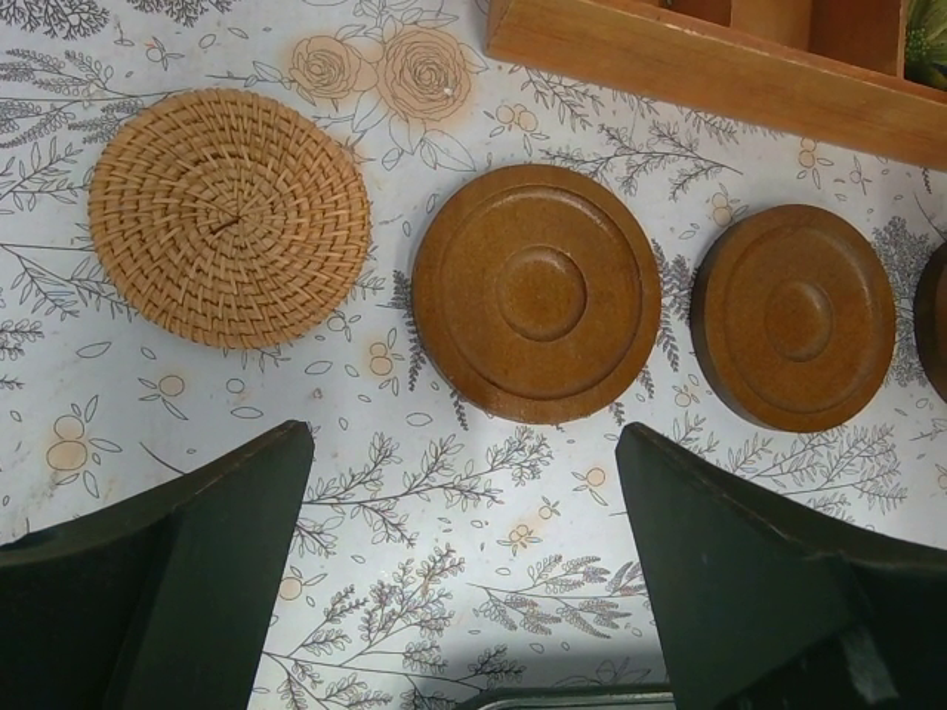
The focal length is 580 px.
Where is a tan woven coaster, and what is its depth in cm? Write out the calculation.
Pixel: (228, 207)
Edge pixels: (121, 130), (334, 308)
Size in pixels = √((334 − 121)² + (308 − 130)²) = 278 px
Actual size ≈ 9.8 cm
Distance from the camera = focal length × actual size / size in pixels = 580 × 9.8 / 278 = 20.4 cm
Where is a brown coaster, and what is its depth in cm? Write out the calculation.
Pixel: (537, 295)
Edge pixels: (537, 166), (537, 422)
Size in pixels = 422 − 166 = 256 px
Actual size ≈ 10.7 cm
Distance from the camera = focal length × actual size / size in pixels = 580 × 10.7 / 256 = 24.2 cm
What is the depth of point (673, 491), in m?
0.110
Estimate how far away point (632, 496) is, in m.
0.139
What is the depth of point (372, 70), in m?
0.236
